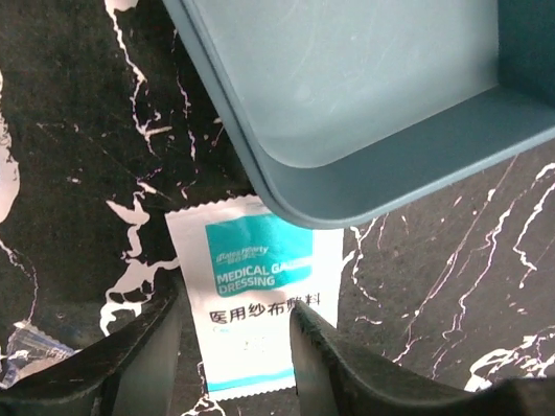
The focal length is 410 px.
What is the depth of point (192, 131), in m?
0.116
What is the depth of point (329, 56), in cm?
10.7
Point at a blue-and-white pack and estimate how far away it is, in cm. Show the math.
Position in the image: (249, 262)
Opposite edges: (192, 309), (339, 273)
Apparent size = sqrt((339 - 192)^2 + (309 - 273)^2) = 151 px
Physical size ≈ 5.7 cm
Depth = focal length * physical size / apparent size = 410 * 5.7 / 151 = 15.5 cm
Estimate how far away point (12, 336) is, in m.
0.152
